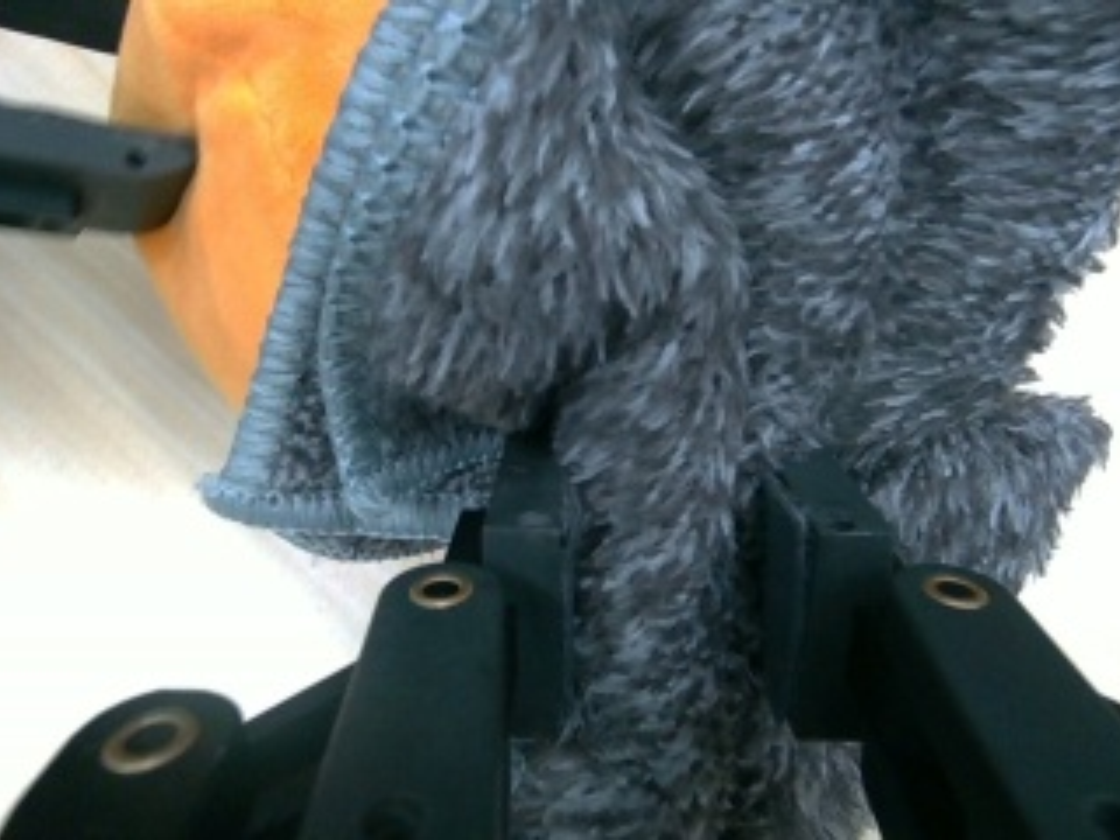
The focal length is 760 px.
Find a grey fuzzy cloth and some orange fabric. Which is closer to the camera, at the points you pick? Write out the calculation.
Grey fuzzy cloth: at (712, 229), depth ≈ 7.7 cm
Orange fabric: at (232, 64), depth ≈ 12.4 cm
Comparison: 7.7 < 12.4
Closer to the camera: grey fuzzy cloth
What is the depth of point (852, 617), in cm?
7.5
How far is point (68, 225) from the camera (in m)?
0.125
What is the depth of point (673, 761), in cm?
8.5
